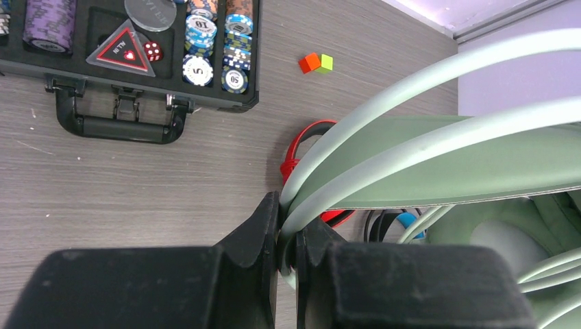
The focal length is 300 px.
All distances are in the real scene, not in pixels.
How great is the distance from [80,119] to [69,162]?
0.183 feet

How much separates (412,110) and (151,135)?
0.566 m

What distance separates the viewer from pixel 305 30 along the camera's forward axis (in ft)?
1.791

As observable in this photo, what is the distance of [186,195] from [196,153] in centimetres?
6.2

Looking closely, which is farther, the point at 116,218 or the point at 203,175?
the point at 203,175

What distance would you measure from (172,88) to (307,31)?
0.969 feet

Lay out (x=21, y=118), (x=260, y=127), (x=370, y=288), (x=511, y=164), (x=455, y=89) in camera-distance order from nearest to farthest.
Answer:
(x=370, y=288)
(x=511, y=164)
(x=21, y=118)
(x=260, y=127)
(x=455, y=89)

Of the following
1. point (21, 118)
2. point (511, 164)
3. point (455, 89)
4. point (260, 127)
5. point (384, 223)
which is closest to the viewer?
point (511, 164)

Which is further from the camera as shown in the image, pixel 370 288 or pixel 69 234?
pixel 69 234

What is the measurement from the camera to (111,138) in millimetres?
365

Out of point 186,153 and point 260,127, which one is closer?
point 186,153

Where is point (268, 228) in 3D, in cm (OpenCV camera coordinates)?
(-0.7, 1.9, 9.2)

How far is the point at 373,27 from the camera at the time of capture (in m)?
0.641

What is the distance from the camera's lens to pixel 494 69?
0.752 metres

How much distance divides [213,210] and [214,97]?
0.535ft

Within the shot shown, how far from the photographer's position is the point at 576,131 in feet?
0.331

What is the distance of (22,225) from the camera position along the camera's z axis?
0.329 metres

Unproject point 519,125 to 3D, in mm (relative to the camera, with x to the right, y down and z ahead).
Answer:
(58, -10, 74)

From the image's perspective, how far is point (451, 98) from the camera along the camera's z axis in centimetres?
78.3

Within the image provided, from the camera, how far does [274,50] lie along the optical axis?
0.509 m

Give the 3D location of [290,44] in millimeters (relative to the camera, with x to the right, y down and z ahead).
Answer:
(0, -218, 526)

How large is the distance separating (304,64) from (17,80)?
396 mm

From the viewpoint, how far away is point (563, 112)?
0.072 m
